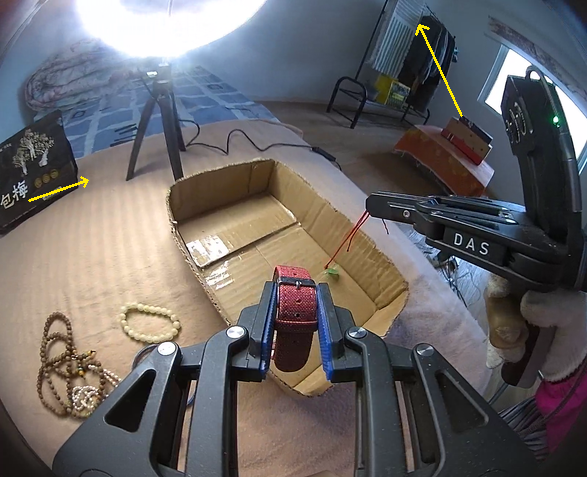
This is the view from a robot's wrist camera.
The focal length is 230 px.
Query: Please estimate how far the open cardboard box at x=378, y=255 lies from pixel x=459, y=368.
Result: 23.6 cm
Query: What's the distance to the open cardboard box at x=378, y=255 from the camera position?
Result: 24.9 cm
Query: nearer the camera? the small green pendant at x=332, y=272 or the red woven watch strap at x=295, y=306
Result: the red woven watch strap
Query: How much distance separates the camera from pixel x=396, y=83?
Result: 159.8 cm
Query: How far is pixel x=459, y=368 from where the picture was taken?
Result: 22.6 cm
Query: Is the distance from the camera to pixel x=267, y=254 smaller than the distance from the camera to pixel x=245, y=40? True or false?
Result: true
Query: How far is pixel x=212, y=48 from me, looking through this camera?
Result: 105.5 cm
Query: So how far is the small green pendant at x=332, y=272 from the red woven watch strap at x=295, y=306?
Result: 18.6 cm
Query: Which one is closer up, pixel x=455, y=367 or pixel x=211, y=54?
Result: pixel x=455, y=367
